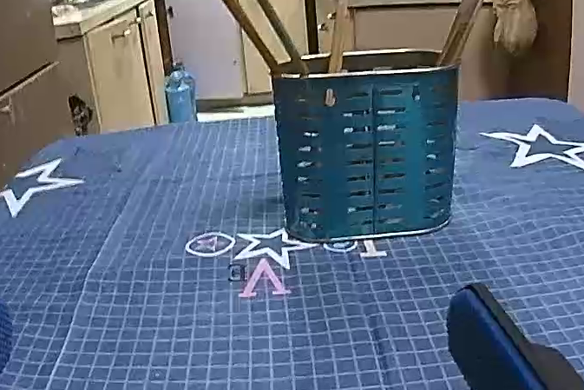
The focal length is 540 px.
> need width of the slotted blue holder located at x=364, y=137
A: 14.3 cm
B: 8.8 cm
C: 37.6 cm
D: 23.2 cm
A
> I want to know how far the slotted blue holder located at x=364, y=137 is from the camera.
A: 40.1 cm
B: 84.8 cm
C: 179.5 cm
A
